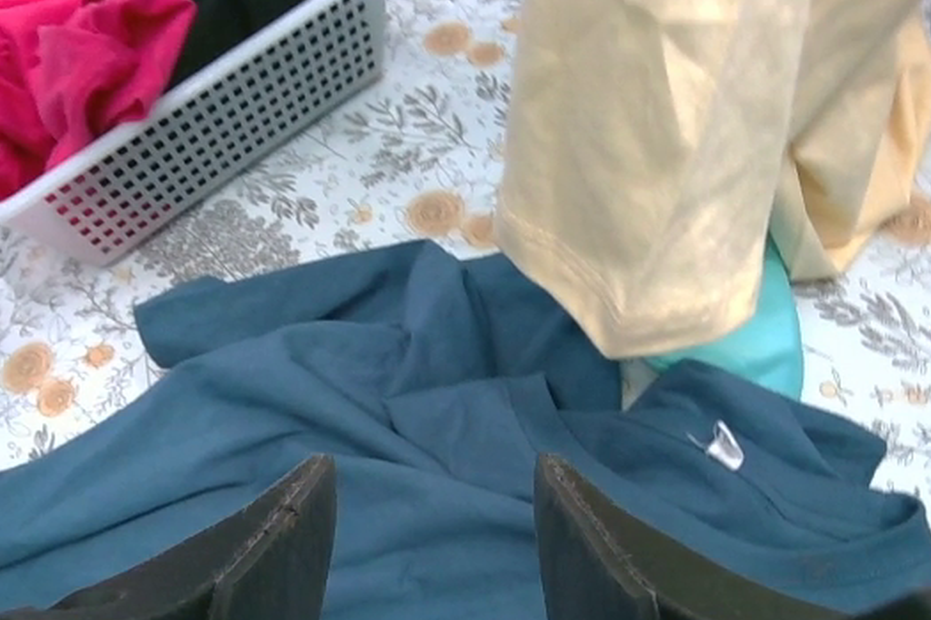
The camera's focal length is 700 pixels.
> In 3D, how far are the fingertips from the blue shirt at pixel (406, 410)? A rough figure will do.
It measures 20 centimeters.
